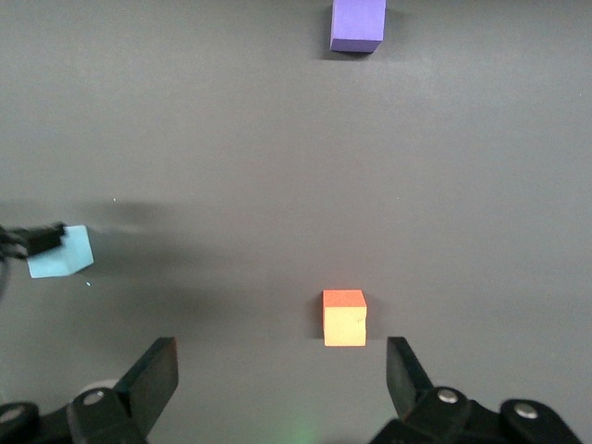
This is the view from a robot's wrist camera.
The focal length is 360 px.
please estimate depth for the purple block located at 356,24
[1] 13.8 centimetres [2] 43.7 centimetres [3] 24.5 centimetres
[2] 43.7 centimetres
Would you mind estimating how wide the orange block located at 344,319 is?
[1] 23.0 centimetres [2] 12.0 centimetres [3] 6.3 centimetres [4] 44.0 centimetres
[3] 6.3 centimetres
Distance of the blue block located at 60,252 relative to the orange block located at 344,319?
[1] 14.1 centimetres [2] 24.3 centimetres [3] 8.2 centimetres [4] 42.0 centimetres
[4] 42.0 centimetres
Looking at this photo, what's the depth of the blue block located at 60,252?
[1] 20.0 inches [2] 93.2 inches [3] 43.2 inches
[1] 20.0 inches
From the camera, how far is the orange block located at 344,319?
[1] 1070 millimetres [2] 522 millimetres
[2] 522 millimetres
